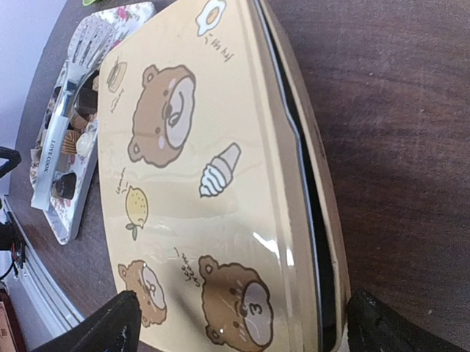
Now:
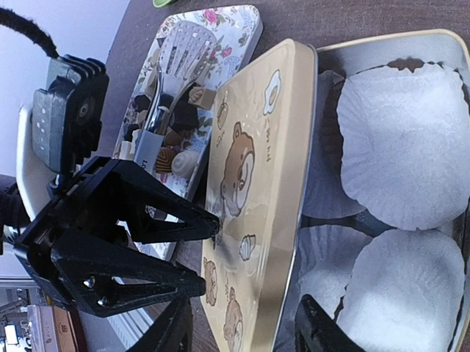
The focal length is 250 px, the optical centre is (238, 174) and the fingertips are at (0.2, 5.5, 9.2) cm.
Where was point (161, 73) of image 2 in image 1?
[68, 63]
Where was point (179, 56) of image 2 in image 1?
[84, 48]
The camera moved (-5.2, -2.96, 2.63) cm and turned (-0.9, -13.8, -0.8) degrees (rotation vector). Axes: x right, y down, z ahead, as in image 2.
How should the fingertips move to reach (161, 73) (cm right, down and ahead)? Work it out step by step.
Match in image 1: (68, 63)
Lens distortion: too large to triangulate
Depth by eye: about 20.6 cm
Right of the camera: about -7.0 cm
Down from the camera: about -9.1 cm
Offset = (right, down, depth) - fingertips = (-7.0, -9.1, 20.6) - (0.2, 5.5, 9.2) = (-7.2, -14.6, 11.4) cm
Is that point where the fingertips would close? no
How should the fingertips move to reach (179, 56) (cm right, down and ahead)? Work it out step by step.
Match in image 1: (84, 48)
Lens distortion: too large to triangulate
Depth by eye: about 20.4 cm
Right of the camera: about -5.3 cm
Down from the camera: about -10.6 cm
Offset = (right, down, depth) - fingertips = (-5.3, -10.6, 20.4) - (0.2, 5.5, 9.2) = (-5.5, -16.1, 11.2) cm
Is that point where the fingertips would close? no
